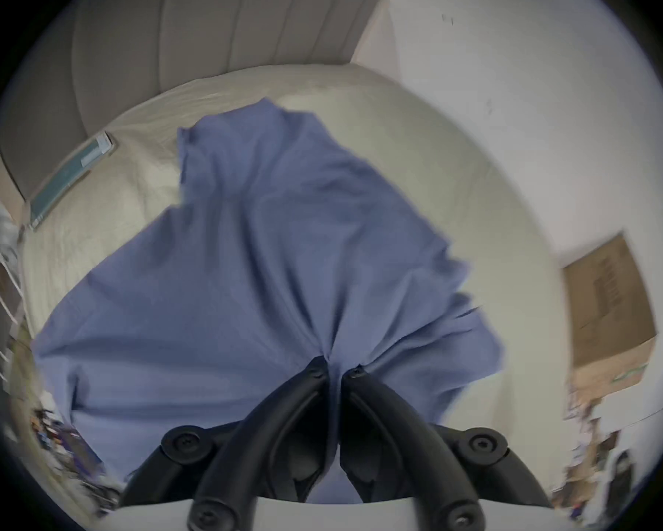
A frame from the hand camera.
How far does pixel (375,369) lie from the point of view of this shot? It's 6.2 in away.
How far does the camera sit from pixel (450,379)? Its depth is about 6.6 in.
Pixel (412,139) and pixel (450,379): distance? I get 16.4 in.
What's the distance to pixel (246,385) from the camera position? Depth: 4.7 in.
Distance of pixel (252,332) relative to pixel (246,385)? approx 1.5 in
